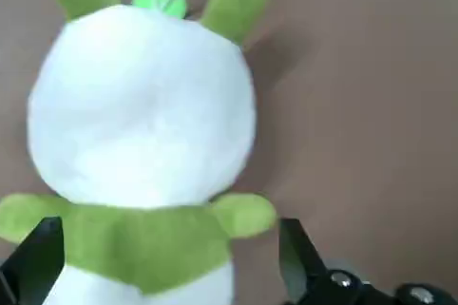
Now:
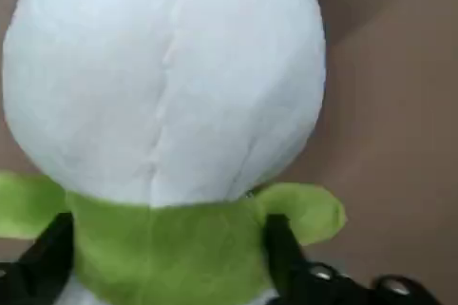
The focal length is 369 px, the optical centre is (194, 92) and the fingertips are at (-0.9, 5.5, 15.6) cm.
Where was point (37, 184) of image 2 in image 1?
[49, 200]
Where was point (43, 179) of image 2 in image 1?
[54, 195]
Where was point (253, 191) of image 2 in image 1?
[211, 200]
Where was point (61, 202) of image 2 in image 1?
[67, 211]
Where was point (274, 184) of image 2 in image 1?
[225, 195]
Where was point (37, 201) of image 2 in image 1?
[48, 212]
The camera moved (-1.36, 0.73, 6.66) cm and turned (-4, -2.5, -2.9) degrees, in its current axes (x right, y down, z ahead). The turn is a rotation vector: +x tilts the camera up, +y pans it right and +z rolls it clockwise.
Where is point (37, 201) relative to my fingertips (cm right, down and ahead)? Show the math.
Same point in image 1: (48, 212)
Lens distortion: small
Corrected for the turn = (48, 212) rotated by (4, 2.5, 2.9) degrees = (64, 176)
Shift in x = 64 − 37 = 27 px
Pixels from centre = 64 − 194 = -130 px
Depth = (focal length × move right − pixels from centre × move ahead) ÷ shift = (369 × (-1.36) − (-130) × 6.66) ÷ 27 = (-501.84 − (-865.8)) ÷ 27 = 363.96 ÷ 27 = 13.5 cm
Right of the camera = (x − centre x) × depth ÷ focal length = (37 − 194) × 13.5 ÷ 369 = -5.7 cm
Down from the camera = (y − centre y) × depth ÷ focal length = (201 − 92) × 13.5 ÷ 369 = 4.0 cm
Offset = (right, down, depth) − fingertips = (-5.7, 4.0, 13.5) − (-0.9, 5.5, 15.6) = (-4.8, -1.5, -2.1) cm
If I closed now, would that point be between the fingertips? maybe
